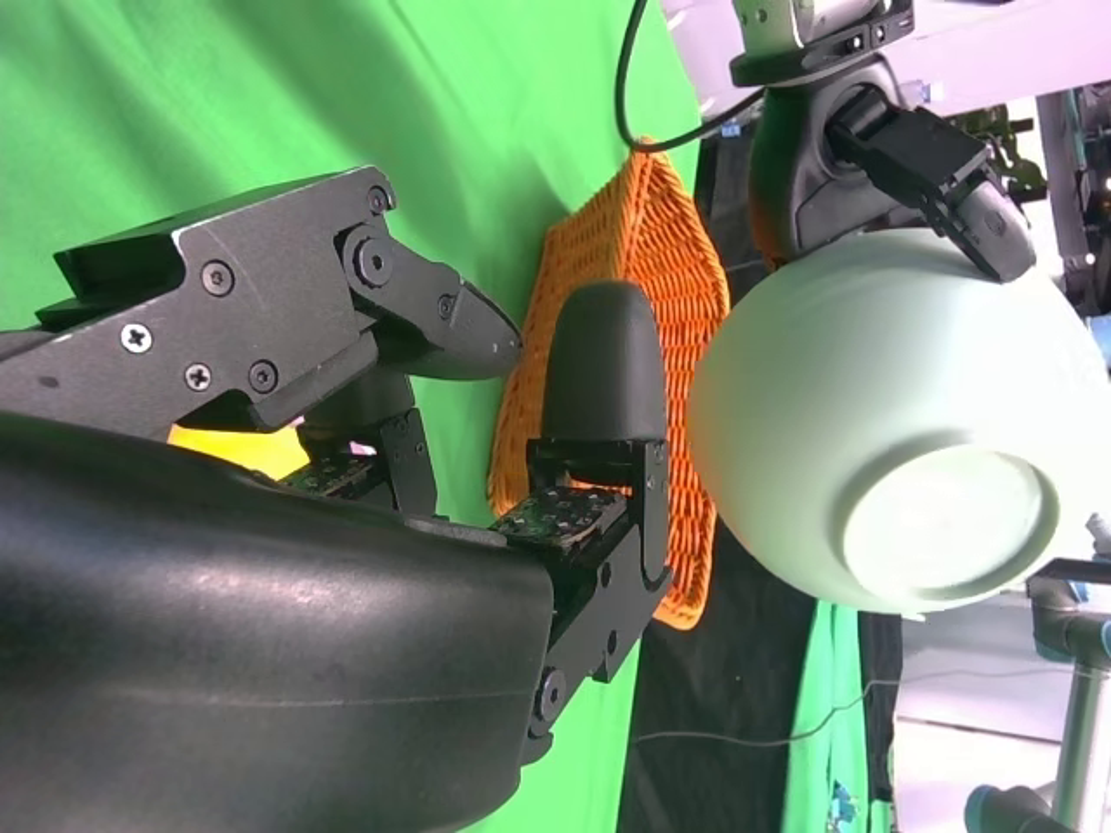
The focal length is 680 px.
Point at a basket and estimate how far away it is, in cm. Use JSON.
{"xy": [683, 287], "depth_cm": 55.0}
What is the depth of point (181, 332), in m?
0.09
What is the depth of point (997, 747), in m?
1.51
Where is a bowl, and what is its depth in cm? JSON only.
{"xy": [886, 443], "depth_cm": 26.9}
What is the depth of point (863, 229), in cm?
33.5
